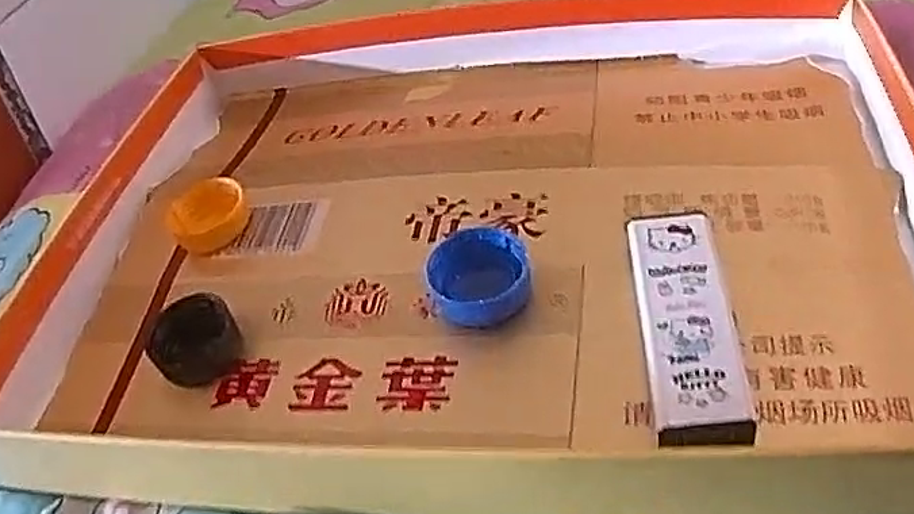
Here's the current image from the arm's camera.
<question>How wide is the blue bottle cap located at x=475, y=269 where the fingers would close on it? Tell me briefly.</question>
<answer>3.1 cm wide.</answer>
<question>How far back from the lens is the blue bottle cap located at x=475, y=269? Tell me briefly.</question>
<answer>Looks like 25.7 cm.</answer>
